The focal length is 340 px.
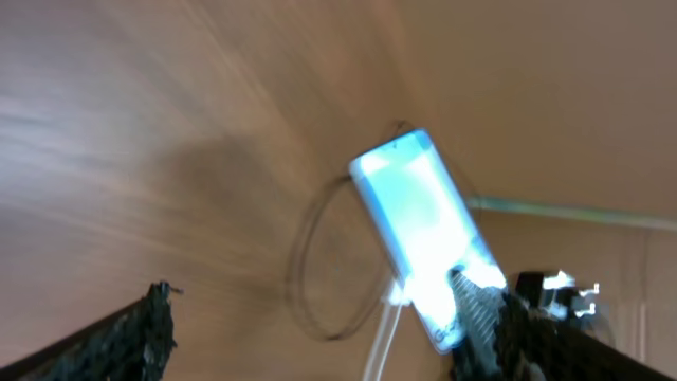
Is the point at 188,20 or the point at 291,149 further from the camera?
the point at 291,149

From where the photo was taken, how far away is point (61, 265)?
0.25 meters

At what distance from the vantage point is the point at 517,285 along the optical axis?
32.3cm

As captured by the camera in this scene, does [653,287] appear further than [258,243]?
Yes

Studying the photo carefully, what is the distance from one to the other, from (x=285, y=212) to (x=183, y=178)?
147 millimetres

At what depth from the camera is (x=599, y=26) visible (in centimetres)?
55.6

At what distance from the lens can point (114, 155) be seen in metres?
0.27

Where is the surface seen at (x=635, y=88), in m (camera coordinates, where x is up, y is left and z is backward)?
(0.188, -0.541, -0.622)

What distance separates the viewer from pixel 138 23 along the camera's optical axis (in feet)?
0.89

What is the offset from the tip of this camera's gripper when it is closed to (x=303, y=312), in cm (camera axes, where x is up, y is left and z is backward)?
(-14.1, 5.1, -39.7)

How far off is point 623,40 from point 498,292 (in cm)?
56.1

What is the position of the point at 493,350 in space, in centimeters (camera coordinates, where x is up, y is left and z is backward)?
(-11.3, -10.9, -24.2)

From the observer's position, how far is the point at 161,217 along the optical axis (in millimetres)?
305

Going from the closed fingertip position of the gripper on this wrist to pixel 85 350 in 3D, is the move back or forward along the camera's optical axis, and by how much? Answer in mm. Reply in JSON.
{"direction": "back", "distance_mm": 31}

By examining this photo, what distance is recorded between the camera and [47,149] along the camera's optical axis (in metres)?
0.23

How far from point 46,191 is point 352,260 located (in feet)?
1.45

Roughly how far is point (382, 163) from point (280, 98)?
212 millimetres

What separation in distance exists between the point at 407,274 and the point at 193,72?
259 millimetres

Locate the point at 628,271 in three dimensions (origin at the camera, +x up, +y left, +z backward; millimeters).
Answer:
(-205, -739, -868)

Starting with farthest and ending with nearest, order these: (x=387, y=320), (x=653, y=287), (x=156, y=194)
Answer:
1. (x=653, y=287)
2. (x=387, y=320)
3. (x=156, y=194)

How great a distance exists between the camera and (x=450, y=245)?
0.871ft

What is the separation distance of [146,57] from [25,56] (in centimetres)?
7.8

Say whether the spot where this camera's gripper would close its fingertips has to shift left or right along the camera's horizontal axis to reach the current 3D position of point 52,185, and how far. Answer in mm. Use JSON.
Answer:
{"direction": "left", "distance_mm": 199}

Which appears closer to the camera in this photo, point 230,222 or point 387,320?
point 230,222

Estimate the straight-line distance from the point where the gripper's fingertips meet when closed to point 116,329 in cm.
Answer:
5.2

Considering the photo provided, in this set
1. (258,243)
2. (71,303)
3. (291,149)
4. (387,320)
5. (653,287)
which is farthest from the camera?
(653,287)

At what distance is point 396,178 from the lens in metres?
0.25
